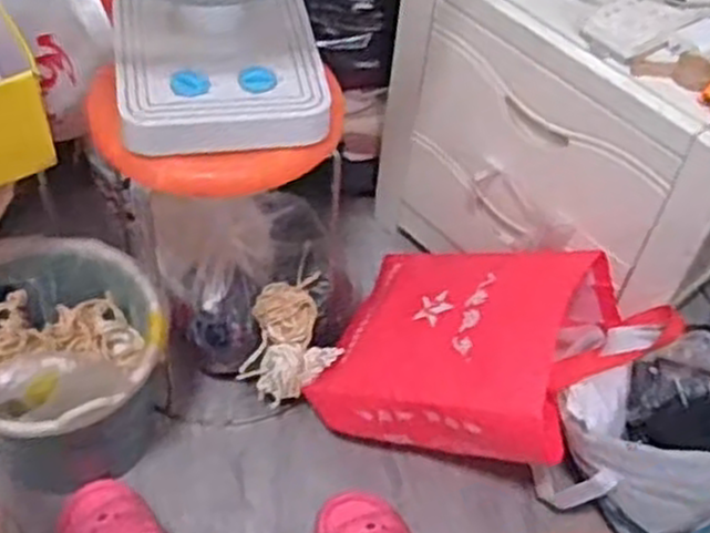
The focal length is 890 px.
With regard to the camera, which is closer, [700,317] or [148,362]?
[148,362]

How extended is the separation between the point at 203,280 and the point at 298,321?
13.8cm

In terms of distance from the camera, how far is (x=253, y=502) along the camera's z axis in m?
1.13

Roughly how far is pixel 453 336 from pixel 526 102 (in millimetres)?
312

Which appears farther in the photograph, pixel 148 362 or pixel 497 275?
pixel 497 275

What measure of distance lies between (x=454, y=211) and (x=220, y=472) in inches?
19.37

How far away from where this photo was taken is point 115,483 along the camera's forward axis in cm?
109.9

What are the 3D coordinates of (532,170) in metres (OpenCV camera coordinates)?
(0.233, -0.126, 1.155)

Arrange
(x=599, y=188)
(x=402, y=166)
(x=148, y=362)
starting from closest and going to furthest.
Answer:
1. (x=148, y=362)
2. (x=599, y=188)
3. (x=402, y=166)

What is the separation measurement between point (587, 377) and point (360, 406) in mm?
279

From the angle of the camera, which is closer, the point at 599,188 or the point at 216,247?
the point at 599,188

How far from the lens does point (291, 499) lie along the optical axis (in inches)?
44.86

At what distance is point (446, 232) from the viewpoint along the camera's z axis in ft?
4.33

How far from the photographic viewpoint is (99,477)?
3.670 ft

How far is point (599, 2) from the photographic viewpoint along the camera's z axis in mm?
1081

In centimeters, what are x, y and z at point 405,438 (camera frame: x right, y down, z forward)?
(6.4, 21.4, 110.2)

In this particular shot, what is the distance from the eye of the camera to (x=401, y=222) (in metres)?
1.40

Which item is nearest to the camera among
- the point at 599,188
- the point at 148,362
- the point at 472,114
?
the point at 148,362

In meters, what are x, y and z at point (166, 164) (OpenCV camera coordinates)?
(-0.197, -0.107, 0.938)

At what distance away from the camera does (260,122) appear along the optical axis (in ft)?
3.08

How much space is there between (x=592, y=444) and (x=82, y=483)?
61.9 cm

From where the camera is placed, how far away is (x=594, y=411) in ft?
3.25

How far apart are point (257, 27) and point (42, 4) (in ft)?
1.08
